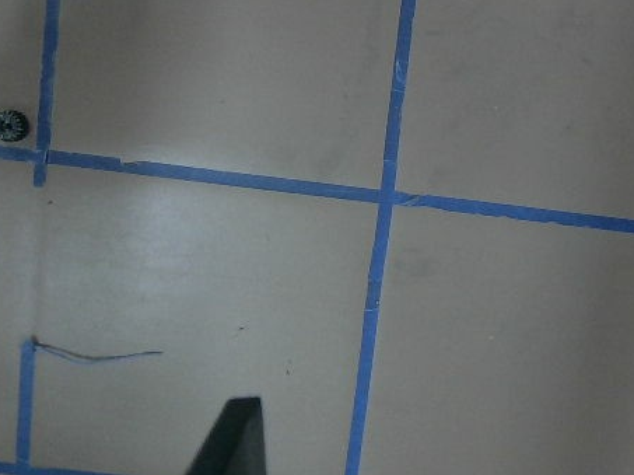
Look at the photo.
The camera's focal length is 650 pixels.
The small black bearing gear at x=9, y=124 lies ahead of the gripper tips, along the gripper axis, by 12.0 in.
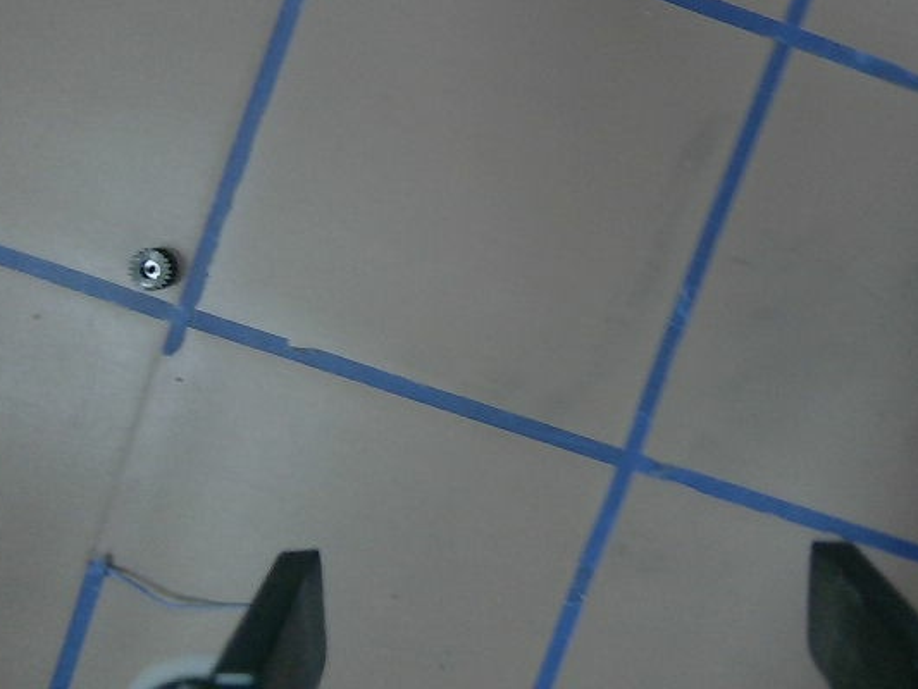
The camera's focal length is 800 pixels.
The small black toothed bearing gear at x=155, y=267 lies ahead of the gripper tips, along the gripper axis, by 10.0 in.
